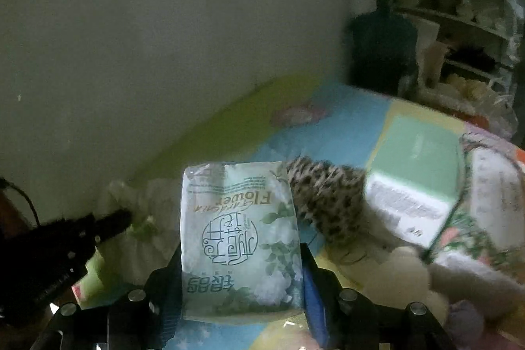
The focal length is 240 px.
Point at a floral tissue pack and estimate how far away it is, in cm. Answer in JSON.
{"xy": [242, 273], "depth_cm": 9.2}
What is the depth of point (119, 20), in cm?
21.6
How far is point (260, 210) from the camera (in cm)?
10.7
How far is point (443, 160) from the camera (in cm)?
13.0
